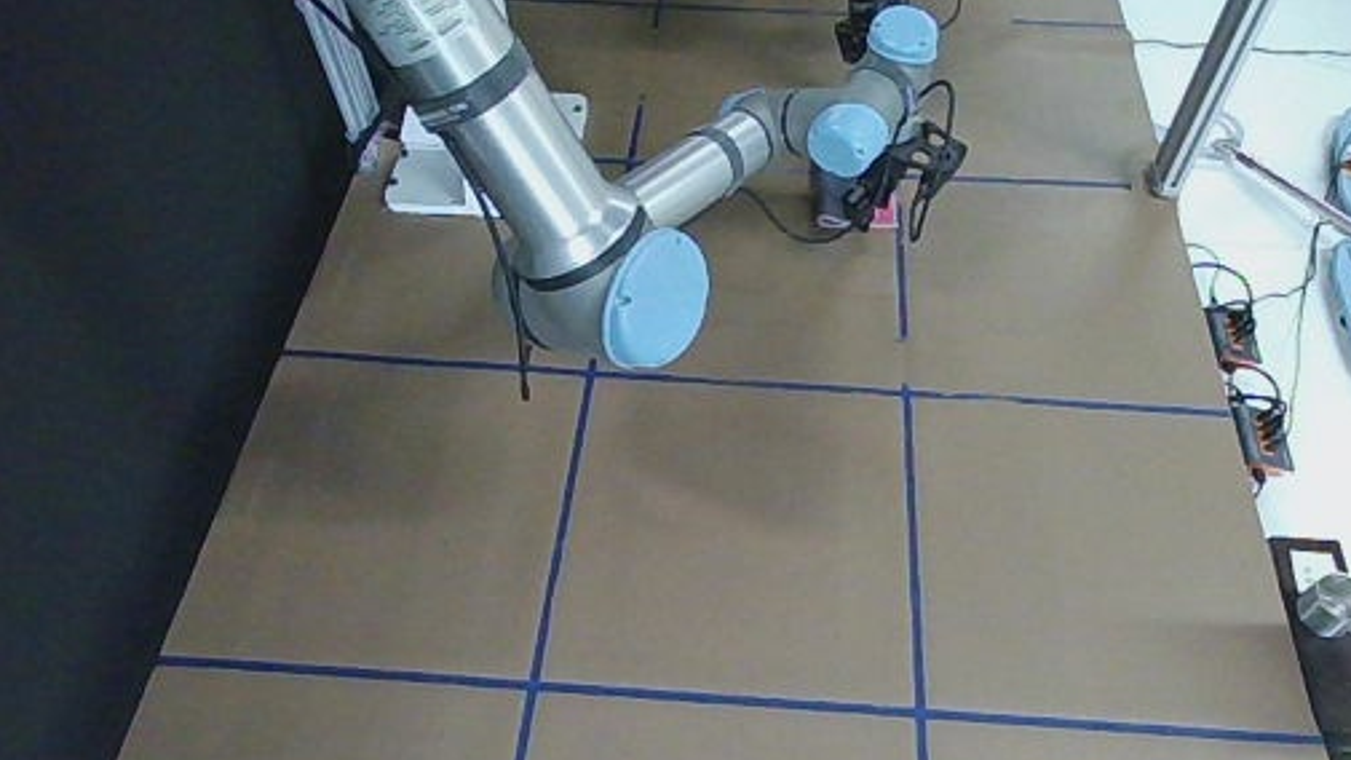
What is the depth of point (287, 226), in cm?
146.7
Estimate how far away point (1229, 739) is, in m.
0.988
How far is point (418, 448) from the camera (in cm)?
118.7
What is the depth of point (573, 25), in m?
1.678
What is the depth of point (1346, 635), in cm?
108.8
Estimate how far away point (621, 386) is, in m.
1.237
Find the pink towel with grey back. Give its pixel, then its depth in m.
(889, 215), 1.397 m
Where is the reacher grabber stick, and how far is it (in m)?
(1226, 135), 1.649 m
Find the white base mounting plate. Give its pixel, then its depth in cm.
(418, 177), 142.4 cm
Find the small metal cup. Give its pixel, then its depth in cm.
(1336, 606), 107.9 cm
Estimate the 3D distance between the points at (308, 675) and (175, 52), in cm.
70.8
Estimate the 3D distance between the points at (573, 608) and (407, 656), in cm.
17.7
